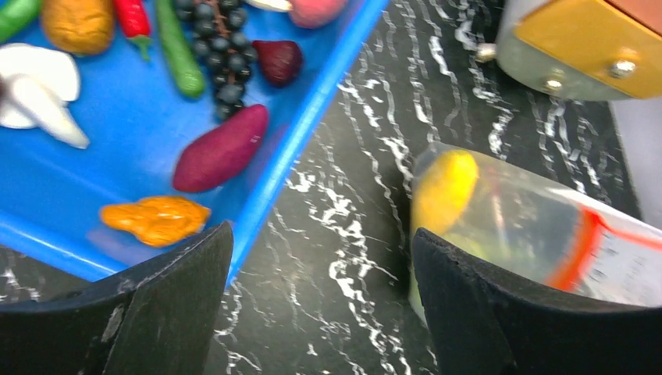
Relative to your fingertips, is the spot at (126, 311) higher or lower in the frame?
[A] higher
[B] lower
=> [B] lower
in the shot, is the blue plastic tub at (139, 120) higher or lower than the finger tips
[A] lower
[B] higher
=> [B] higher
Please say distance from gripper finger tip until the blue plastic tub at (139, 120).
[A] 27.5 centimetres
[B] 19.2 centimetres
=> [A] 27.5 centimetres
